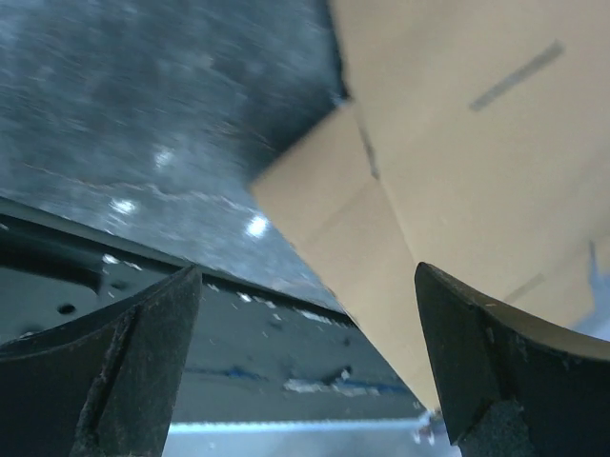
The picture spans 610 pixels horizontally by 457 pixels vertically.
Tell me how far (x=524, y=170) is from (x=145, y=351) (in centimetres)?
24.9

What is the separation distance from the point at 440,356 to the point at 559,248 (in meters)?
0.30

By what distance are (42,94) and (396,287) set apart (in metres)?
0.22

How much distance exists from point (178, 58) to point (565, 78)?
211 mm

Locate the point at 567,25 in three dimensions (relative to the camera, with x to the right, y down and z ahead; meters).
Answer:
(0.131, -0.104, 0.188)

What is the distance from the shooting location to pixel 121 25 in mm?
113

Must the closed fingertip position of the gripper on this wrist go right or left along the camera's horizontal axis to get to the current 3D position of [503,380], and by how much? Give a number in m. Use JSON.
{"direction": "right", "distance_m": 0.044}

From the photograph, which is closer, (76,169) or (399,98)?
(76,169)

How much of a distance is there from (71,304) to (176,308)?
0.06m

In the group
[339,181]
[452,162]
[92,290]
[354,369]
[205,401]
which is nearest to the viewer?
[92,290]

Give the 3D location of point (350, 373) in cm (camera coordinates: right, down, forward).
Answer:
(3.4, 12.2, 31.5)

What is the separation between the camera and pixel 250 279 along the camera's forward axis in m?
0.20

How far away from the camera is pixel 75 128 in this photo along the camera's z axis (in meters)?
0.12

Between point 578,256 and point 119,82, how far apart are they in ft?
1.43

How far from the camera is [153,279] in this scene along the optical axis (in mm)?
173

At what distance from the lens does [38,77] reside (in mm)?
112

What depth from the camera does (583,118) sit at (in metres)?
0.24

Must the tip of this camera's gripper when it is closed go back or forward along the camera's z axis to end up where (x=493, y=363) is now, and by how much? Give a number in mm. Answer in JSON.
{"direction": "back", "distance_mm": 64}

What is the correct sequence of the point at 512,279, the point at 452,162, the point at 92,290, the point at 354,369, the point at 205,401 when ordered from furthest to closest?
the point at 512,279
the point at 354,369
the point at 205,401
the point at 452,162
the point at 92,290

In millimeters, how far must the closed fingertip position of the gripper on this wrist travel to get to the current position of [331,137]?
63

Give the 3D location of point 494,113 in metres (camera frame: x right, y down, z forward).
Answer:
(0.101, -0.064, 0.203)

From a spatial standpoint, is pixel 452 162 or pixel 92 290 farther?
pixel 452 162

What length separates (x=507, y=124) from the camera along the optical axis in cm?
21.3

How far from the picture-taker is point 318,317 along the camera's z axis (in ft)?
0.81

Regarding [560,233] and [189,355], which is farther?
[560,233]

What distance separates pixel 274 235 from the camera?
189mm

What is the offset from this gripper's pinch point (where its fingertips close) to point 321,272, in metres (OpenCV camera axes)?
(0.008, 0.007, 0.070)
